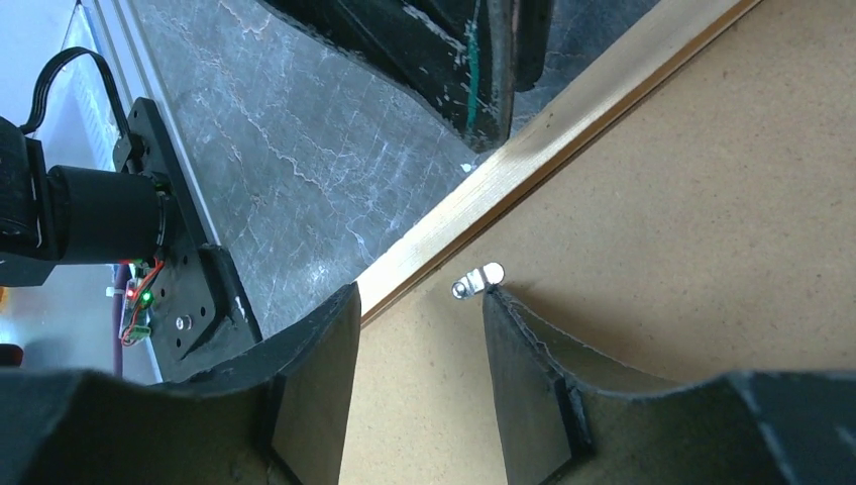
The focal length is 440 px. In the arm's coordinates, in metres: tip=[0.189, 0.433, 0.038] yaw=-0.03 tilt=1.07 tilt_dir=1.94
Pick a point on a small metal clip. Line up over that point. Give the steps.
Small metal clip: at (489, 275)
Where the gripper would land: (449, 290)
Error right in the picture ≈ 0.017 m
Error up in the picture ≈ 0.007 m
Picture right, in the arm's axes = (cos(yaw), sin(yaw)) = (cos(-0.03), sin(-0.03)) = (1.000, -0.030)
Picture up, in the arm's axes = (-sin(yaw), cos(yaw)) = (0.030, 1.000)
Move = error right · picture right + error up · picture up = 0.017 · (1.000, -0.030) + 0.007 · (0.030, 1.000) = (0.017, 0.006) m
Goal = tip + move = (0.189, 0.433) + (0.017, 0.006) = (0.206, 0.439) m
Distance to move = √(0.017² + 0.006²) = 0.018 m
Lined up already (within 0.02 m)? 0.018 < 0.02, so yes
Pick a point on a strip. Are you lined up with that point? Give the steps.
Strip: at (681, 24)
Where the gripper would land: (449, 290)
Error right in the picture ≈ 0.079 m
Error up in the picture ≈ 0.071 m
Picture right, in the arm's axes = (cos(yaw), sin(yaw)) = (cos(-0.03), sin(-0.03)) = (1.000, -0.030)
Picture up, in the arm's axes = (-sin(yaw), cos(yaw)) = (0.030, 1.000)
Move = error right · picture right + error up · picture up = 0.079 · (1.000, -0.030) + 0.071 · (0.030, 1.000) = (0.081, 0.069) m
Goal = tip + move = (0.189, 0.433) + (0.081, 0.069) = (0.270, 0.502) m
Distance to move = √(0.081² + 0.069²) = 0.106 m
Lined up (within 0.02 m)? 0.106 ≥ 0.02, so no
